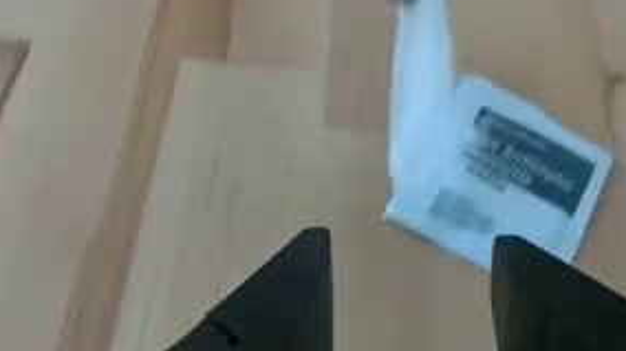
Input: The spot at column 29, row 144 is how far from the camera?
Output: The camera is 19.4 centimeters from the spot at column 29, row 144.
Input: Please report the distance between the lens and the spot at column 221, row 221.
Output: 18.6 centimeters from the camera.
Input: How far from the spot at column 29, row 144 is the spot at column 60, row 40?
Output: Roughly 3.8 centimeters.
